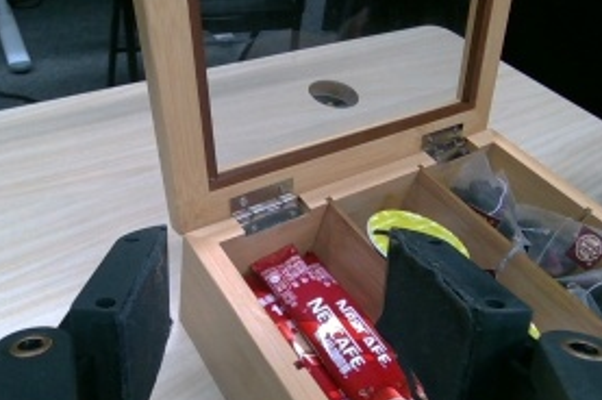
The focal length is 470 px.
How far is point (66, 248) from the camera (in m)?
0.299
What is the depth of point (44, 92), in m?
1.463
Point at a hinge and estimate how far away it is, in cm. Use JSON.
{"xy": [268, 205], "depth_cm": 23.9}
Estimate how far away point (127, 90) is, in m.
0.425
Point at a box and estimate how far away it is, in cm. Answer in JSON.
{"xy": [335, 159], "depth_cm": 25.4}
